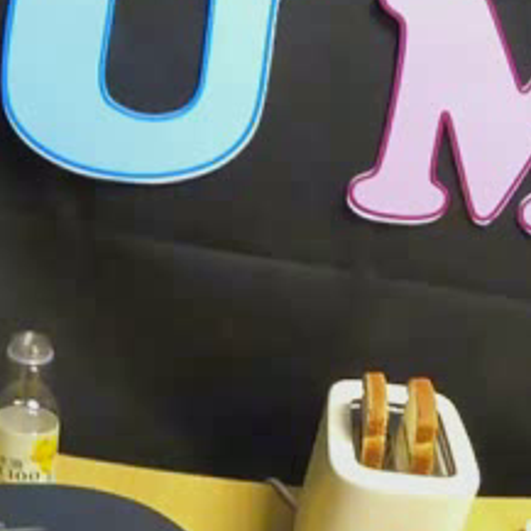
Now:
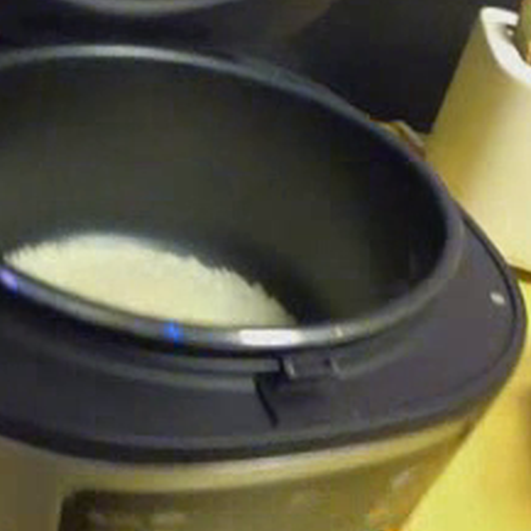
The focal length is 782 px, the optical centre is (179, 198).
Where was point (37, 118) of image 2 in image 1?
out of view
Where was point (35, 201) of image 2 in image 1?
out of view
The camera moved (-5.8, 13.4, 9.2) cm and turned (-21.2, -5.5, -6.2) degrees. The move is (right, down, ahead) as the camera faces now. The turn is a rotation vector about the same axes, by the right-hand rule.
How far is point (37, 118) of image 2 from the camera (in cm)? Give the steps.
In image 1: out of view, so can't triangulate
Estimated depth: about 34.4 cm
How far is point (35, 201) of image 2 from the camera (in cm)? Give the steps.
In image 1: out of view, so can't triangulate
Estimated depth: about 36.3 cm
